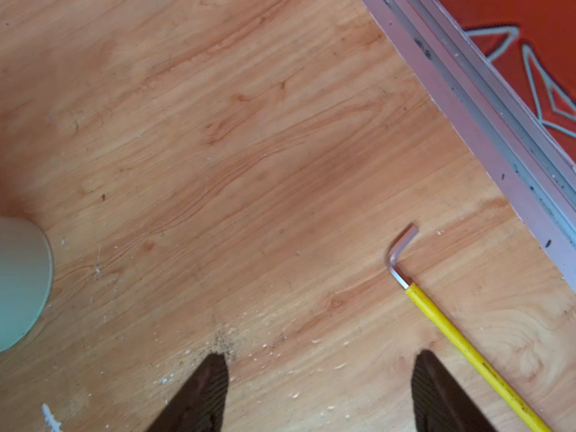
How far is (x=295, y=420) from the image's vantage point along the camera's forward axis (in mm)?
239

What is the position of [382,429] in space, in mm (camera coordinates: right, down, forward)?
(65, 132, 225)

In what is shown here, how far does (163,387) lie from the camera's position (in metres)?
0.26

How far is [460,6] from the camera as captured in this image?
290 mm

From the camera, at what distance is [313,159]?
0.877 ft

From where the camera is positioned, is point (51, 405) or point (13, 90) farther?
point (13, 90)

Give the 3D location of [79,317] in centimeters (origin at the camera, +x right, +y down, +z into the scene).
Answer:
(-16.6, 7.4, 29.0)

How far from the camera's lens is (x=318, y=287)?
0.819 feet

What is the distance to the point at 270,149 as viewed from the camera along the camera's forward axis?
277 millimetres

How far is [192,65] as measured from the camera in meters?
0.31

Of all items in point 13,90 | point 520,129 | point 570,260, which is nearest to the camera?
point 570,260

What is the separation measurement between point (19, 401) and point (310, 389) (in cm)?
22.8

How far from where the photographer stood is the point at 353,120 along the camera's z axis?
0.870ft

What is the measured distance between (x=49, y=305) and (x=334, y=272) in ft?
0.78

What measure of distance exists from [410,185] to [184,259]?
0.621 ft

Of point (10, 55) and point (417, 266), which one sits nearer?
point (417, 266)

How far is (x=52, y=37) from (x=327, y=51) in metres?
0.29

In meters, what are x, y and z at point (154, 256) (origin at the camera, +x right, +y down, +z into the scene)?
(-0.107, 0.029, 0.284)

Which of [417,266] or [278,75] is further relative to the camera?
[278,75]

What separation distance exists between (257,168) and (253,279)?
8.5 centimetres

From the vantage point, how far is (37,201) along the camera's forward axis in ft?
1.05

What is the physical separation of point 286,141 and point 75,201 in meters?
0.20

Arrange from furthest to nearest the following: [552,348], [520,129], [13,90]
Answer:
[13,90], [520,129], [552,348]
